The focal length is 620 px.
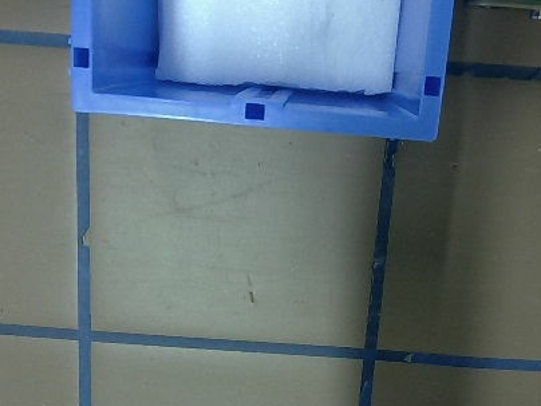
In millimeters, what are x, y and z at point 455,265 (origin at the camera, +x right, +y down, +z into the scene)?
(148, 50, 487)

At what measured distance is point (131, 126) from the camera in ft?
1.563

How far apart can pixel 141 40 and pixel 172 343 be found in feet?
0.805

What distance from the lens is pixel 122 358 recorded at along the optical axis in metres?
0.521

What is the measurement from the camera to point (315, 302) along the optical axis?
1.641ft

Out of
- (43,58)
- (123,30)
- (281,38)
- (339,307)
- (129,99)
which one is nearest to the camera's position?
(129,99)

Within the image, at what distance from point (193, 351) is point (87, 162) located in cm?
17.5

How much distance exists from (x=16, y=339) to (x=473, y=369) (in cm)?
38.0

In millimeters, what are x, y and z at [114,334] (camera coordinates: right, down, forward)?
(-128, 108, 516)

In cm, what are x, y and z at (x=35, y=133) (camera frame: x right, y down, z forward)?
(-17.8, -5.3, 48.2)

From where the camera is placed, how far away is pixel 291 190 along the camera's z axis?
1.576ft

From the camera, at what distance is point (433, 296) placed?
49.4cm

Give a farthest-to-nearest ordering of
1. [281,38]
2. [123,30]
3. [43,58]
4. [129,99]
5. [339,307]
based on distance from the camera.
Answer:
[339,307], [43,58], [281,38], [123,30], [129,99]

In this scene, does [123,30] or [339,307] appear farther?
[339,307]

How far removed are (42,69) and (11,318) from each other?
0.204 meters

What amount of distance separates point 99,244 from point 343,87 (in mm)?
228

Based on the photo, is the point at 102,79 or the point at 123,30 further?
the point at 123,30

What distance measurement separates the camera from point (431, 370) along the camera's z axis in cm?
50.8

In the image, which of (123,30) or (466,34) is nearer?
(123,30)

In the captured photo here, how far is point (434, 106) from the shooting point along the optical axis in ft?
1.074

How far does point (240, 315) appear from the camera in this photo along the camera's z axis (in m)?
0.507

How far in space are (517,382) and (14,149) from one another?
1.466 feet

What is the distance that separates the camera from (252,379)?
1.702ft
